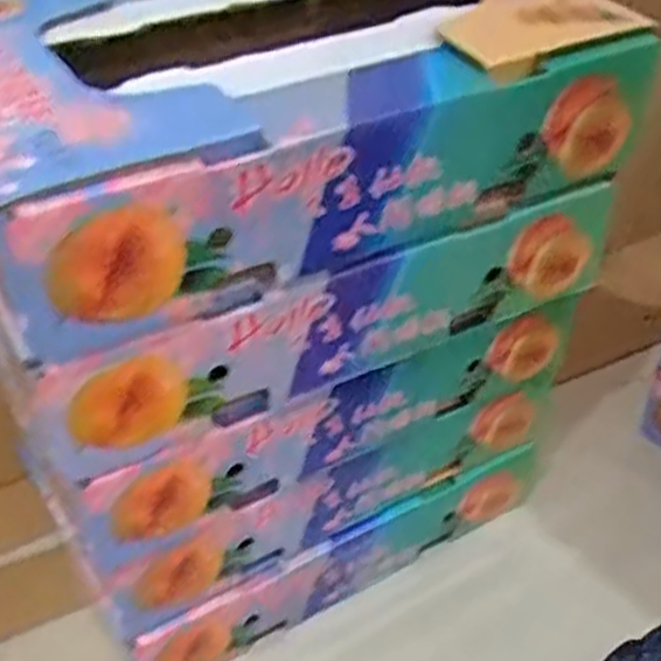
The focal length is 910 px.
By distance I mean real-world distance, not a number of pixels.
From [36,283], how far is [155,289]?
0.062m

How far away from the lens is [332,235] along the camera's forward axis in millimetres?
509

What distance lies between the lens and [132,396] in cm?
50.7

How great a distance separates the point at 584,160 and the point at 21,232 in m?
0.346

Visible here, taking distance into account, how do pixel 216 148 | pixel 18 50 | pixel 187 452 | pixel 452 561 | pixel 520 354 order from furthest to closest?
1. pixel 452 561
2. pixel 520 354
3. pixel 187 452
4. pixel 18 50
5. pixel 216 148

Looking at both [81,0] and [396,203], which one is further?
[81,0]

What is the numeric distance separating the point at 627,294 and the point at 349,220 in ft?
2.394

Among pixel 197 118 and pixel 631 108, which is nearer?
pixel 197 118

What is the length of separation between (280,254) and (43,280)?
0.415 ft

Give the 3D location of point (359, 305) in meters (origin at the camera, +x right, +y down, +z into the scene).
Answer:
(0.018, -0.015, 0.558)

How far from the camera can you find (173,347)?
0.504m

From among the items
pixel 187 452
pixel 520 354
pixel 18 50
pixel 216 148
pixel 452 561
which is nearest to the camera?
pixel 216 148

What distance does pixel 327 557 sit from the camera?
2.431 ft

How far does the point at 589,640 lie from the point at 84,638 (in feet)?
1.493

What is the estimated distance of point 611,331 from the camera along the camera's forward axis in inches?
45.66

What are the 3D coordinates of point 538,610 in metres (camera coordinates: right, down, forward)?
(0.197, 0.264, 0.832)

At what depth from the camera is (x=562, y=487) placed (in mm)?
911

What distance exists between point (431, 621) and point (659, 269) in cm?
59.6

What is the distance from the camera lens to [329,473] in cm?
67.7

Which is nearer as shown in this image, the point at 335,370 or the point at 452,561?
the point at 335,370

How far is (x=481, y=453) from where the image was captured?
2.558ft

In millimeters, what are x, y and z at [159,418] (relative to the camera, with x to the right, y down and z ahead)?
(-98, 51, 529)

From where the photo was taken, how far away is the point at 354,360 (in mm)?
589
